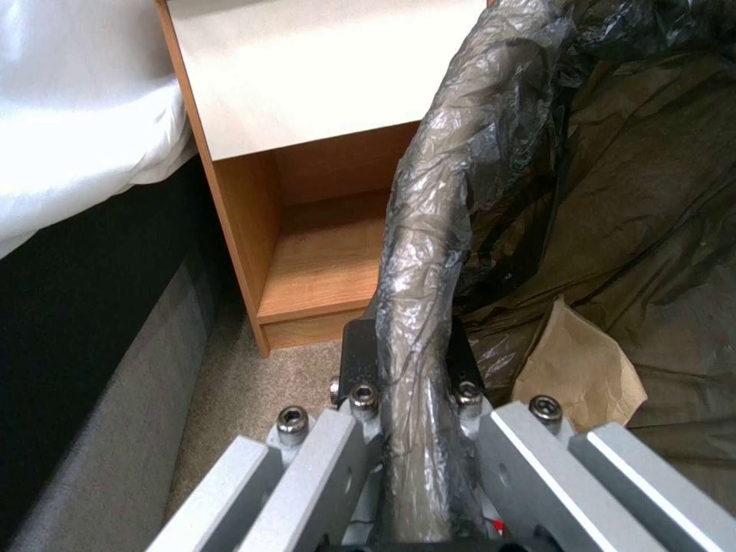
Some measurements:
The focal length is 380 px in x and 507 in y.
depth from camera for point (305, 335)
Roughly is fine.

Roughly 25 inches.

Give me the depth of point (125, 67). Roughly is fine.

16 inches from the camera.

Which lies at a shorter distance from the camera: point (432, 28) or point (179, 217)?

Point (432, 28) is in front.

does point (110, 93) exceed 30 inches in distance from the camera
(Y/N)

N

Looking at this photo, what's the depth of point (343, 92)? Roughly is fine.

Roughly 18 inches from the viewpoint.

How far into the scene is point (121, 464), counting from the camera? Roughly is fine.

It's about 15 inches away.

